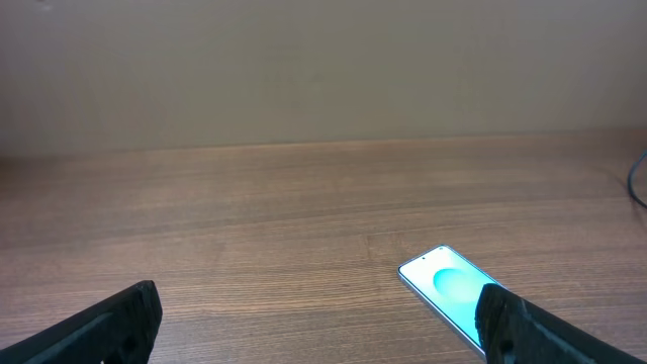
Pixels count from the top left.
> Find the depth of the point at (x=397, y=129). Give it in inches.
Approx. 24.6 in.
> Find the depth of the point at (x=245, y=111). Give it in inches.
Approx. 23.2 in.
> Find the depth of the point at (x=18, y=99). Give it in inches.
Approx. 21.7 in.
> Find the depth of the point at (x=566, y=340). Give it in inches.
Approx. 2.5 in.
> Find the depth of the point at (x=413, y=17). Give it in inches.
Approx. 20.7 in.
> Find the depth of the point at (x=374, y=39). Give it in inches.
Approx. 21.3 in.
